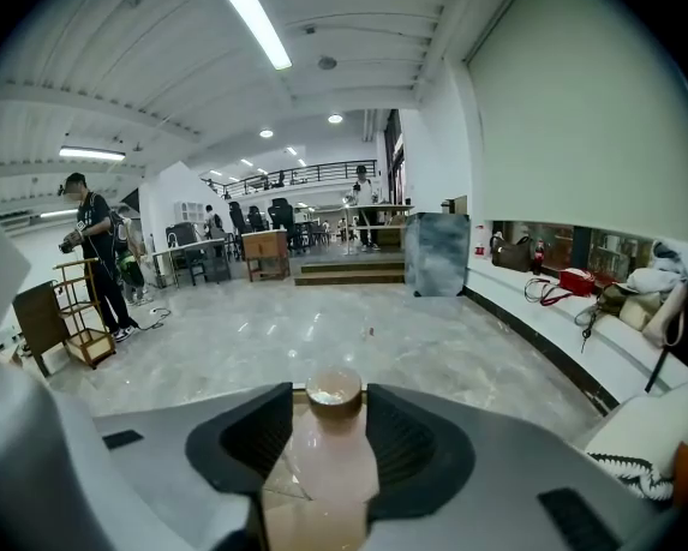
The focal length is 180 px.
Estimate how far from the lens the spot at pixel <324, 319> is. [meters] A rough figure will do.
Close to 1.32 m.
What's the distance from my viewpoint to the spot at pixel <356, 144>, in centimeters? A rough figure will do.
Close to 500 cm.
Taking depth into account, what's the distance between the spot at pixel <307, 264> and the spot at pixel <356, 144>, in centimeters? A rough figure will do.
~462 cm
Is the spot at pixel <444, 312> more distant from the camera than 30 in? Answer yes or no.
yes
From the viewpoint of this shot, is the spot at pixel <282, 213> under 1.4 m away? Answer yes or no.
no
